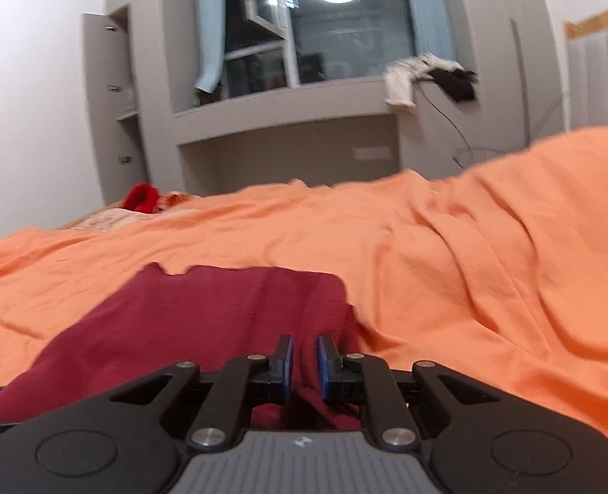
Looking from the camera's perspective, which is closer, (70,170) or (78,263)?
(78,263)

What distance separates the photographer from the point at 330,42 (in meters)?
2.285

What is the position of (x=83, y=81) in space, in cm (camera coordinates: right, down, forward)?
(-155.2, -120.4, 167.5)

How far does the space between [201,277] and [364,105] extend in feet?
5.527

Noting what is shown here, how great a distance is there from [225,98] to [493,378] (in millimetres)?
2616

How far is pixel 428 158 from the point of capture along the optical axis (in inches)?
66.79

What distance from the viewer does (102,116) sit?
1898 mm

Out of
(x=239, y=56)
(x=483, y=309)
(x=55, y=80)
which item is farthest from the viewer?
(x=239, y=56)

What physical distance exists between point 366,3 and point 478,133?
1556mm

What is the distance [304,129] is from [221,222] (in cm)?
183.2

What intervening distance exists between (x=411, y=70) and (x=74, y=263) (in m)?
1.812

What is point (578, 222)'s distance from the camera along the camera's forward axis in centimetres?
25.5

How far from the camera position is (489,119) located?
1518 millimetres

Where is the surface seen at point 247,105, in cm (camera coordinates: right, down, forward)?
(-34.5, -86.3, 182.6)

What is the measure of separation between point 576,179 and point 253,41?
8.817 ft

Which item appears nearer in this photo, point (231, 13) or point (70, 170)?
point (70, 170)

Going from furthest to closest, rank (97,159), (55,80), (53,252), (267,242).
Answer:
(97,159) → (55,80) → (53,252) → (267,242)

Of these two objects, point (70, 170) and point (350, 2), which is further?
point (350, 2)

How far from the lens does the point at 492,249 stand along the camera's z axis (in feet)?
0.891

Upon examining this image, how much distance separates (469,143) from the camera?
160.2 centimetres

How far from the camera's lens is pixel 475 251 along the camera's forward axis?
0.897ft

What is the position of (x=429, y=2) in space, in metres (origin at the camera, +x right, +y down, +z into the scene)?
(0.870, -1.741, 1.672)

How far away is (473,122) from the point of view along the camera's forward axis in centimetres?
155.1
